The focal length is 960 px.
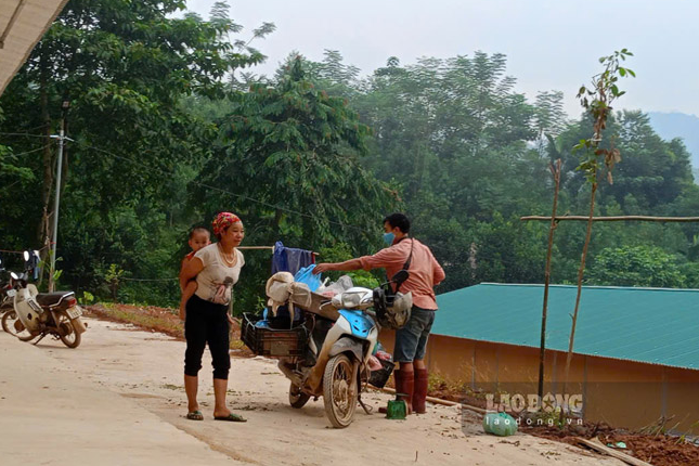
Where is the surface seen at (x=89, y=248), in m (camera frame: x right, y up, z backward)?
(-11.39, -0.69, -41.64)

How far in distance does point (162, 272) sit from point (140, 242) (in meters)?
1.77

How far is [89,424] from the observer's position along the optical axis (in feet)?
19.7

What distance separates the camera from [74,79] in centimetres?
3281

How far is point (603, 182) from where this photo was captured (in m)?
58.3

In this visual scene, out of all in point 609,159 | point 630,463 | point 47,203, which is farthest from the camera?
point 47,203

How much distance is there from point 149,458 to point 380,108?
6199 centimetres

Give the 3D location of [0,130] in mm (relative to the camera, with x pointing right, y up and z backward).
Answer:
(-11998, 3521, -32531)

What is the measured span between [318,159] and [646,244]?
24244 millimetres

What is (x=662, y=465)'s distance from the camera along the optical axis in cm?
692

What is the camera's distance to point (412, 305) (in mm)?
7808

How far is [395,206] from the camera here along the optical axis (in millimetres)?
43147

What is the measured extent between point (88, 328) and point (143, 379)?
8921 mm

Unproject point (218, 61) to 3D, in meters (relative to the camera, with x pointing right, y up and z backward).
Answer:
(-4.80, 6.28, -34.84)

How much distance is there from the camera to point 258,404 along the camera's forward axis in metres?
8.35

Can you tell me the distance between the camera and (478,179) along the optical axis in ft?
197

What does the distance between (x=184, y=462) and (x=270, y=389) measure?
4.83m

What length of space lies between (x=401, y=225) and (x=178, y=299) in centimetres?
3506

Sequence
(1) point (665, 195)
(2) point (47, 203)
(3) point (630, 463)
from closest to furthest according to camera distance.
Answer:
(3) point (630, 463), (2) point (47, 203), (1) point (665, 195)

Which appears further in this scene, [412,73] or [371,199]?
[412,73]

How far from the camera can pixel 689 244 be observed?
54707 millimetres

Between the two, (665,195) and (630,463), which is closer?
(630,463)

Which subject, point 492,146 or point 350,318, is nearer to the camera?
point 350,318
